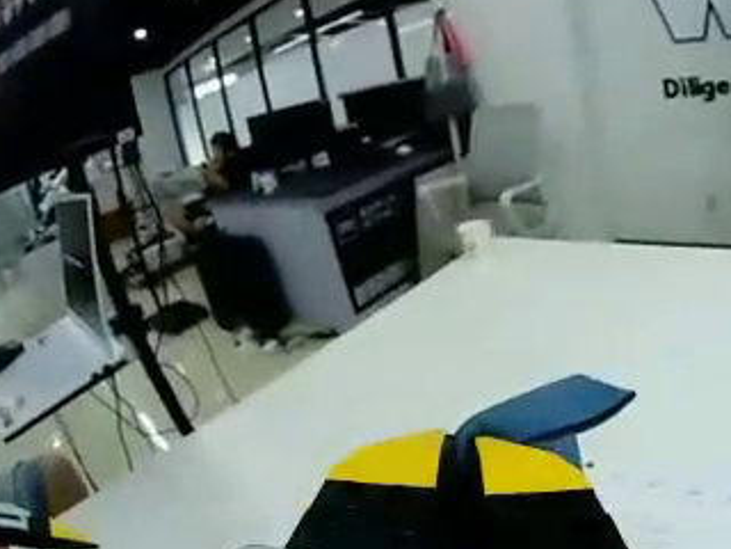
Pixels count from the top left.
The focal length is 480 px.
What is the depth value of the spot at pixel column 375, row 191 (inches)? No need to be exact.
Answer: I'd say 95 inches.
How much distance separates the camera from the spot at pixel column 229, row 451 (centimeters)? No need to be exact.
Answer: 63 centimeters, roughly.
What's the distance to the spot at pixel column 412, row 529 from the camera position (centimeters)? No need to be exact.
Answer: The camera is 7 centimeters from the spot at pixel column 412, row 529.
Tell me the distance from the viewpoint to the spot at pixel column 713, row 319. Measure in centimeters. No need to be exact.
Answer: Its depth is about 57 centimeters.
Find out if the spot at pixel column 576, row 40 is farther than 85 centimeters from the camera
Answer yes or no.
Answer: Yes
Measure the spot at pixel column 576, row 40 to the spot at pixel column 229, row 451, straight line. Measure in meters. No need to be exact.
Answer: Looks like 2.33 meters.
